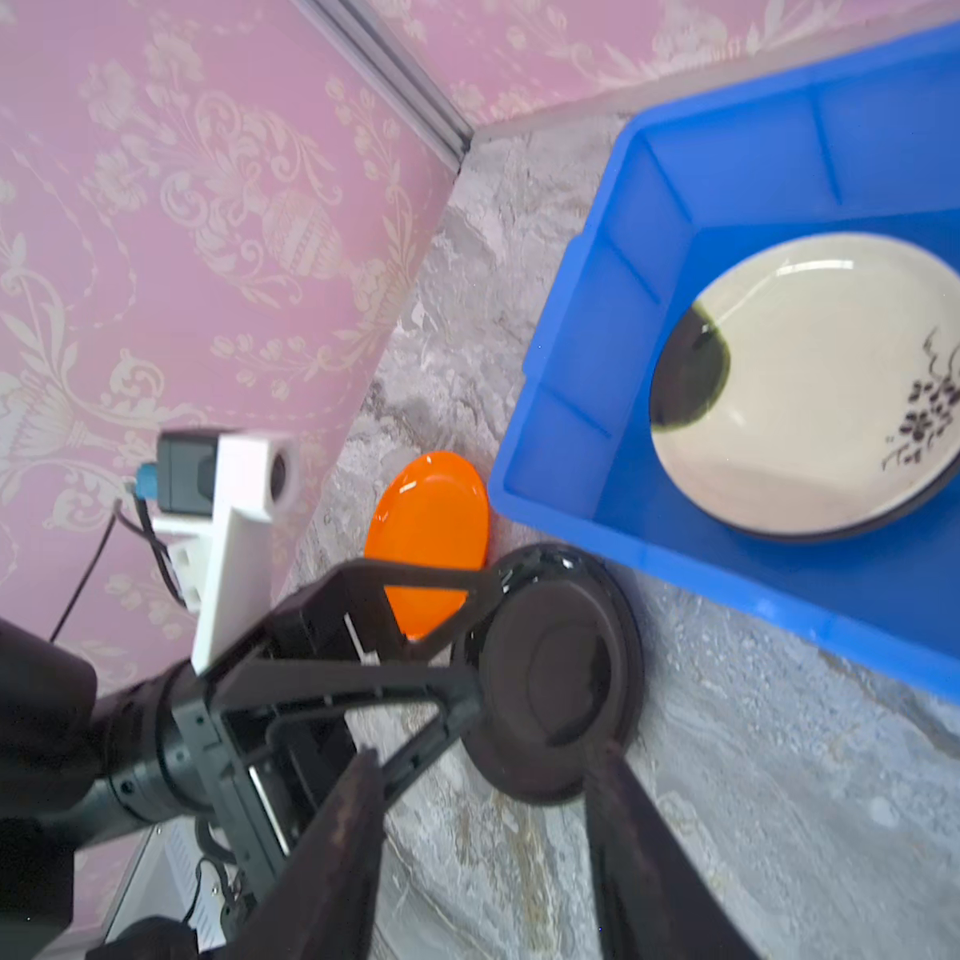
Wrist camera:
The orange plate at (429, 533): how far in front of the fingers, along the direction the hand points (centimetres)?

33.1 centimetres

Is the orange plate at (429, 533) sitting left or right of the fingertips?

Left

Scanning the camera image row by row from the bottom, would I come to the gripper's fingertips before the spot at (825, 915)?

No

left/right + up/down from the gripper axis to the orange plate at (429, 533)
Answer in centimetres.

Left 4.6 centimetres and down 16.4 centimetres

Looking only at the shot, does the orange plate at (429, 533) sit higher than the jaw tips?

Yes

